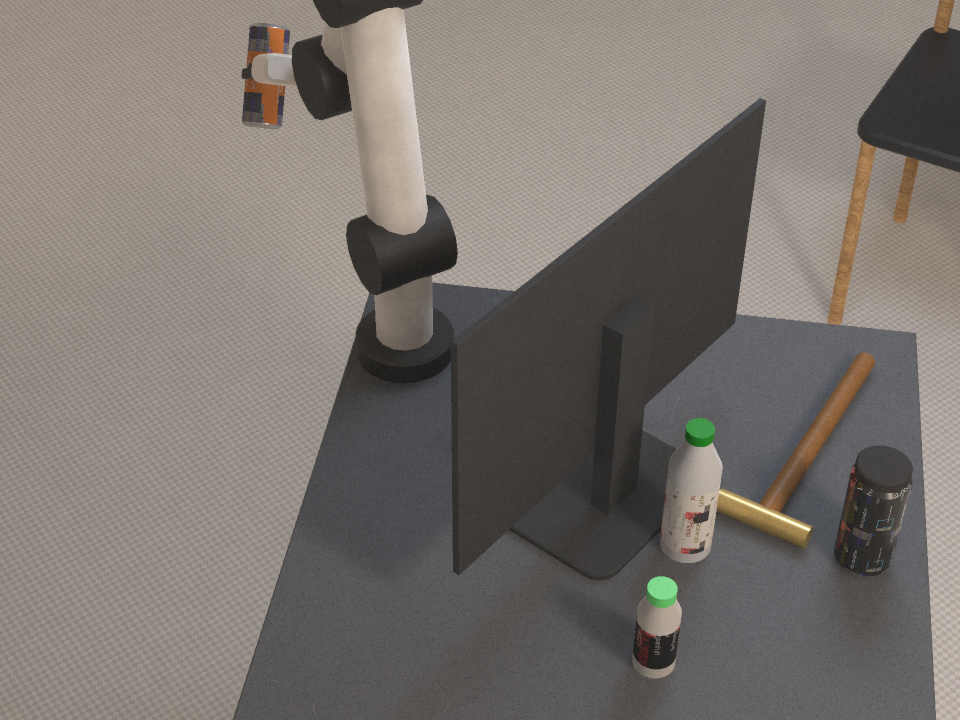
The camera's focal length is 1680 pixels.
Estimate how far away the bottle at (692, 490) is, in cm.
177.7
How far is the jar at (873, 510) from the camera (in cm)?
173.6
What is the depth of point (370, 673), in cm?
173.8
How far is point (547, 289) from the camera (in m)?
1.592
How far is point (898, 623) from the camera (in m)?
1.789
